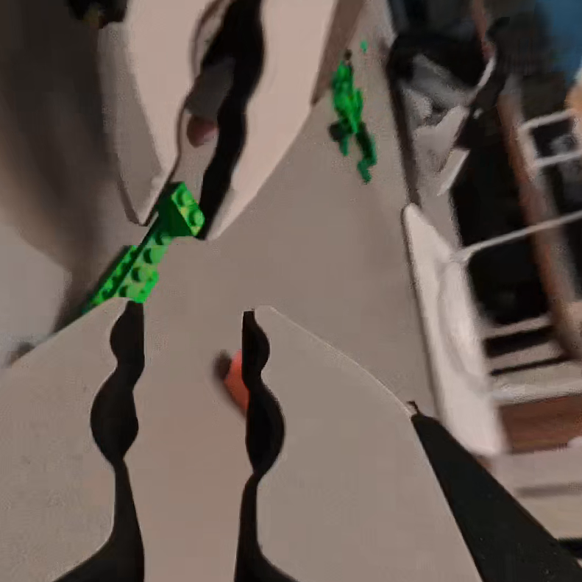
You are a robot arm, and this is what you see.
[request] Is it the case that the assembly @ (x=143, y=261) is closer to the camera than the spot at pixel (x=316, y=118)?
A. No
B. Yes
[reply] B
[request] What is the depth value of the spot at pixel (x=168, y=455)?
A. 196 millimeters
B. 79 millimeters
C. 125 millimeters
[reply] A
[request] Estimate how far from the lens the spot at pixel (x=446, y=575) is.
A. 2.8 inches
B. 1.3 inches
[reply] A
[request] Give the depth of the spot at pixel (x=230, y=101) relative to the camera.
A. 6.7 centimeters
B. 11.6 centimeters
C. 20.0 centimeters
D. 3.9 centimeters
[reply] C
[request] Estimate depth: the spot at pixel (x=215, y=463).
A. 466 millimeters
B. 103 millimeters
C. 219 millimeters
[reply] C
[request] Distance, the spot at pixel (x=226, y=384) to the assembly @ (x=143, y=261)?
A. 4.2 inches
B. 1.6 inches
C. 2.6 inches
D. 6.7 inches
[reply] C
